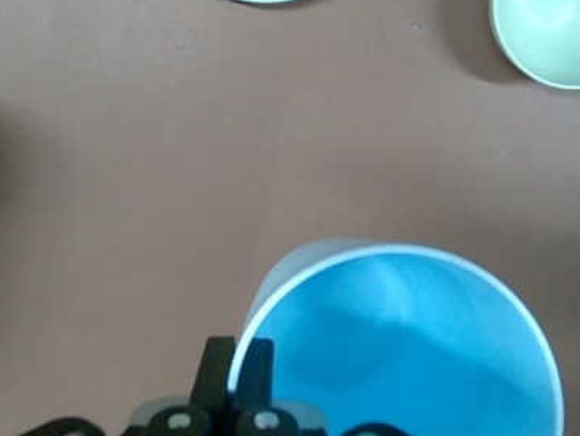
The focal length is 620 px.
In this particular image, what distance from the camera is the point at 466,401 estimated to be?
7.17 inches

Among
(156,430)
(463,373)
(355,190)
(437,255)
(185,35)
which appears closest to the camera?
(156,430)

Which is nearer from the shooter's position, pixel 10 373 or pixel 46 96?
pixel 46 96

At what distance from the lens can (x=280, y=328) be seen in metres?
0.222

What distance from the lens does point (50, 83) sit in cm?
51.8

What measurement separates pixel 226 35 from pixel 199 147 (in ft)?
0.324

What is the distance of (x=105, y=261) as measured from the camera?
0.557m

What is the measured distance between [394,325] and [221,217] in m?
0.348

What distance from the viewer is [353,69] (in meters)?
0.525

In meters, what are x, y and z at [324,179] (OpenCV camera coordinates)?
(0.031, -0.035, 0.546)

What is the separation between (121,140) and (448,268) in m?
0.418

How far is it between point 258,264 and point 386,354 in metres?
0.350

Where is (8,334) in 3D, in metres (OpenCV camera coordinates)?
(-0.259, 0.107, 0.569)

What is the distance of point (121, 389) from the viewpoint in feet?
1.921

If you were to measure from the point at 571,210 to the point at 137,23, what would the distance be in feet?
1.374

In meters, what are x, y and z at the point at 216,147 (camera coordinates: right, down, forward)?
(-0.064, -0.062, 0.536)

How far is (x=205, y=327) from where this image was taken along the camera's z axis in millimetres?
574

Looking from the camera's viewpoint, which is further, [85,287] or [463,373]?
[85,287]

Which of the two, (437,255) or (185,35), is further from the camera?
(185,35)

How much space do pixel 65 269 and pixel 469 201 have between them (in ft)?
1.208

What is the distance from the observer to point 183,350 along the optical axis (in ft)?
1.900

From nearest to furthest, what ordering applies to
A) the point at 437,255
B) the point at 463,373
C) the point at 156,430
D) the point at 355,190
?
the point at 156,430 < the point at 437,255 < the point at 463,373 < the point at 355,190

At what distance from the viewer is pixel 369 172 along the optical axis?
1.793 ft
